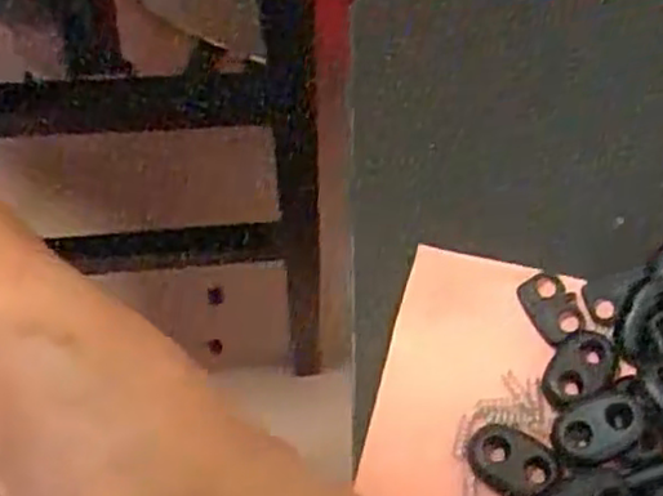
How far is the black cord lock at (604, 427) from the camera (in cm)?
19.9
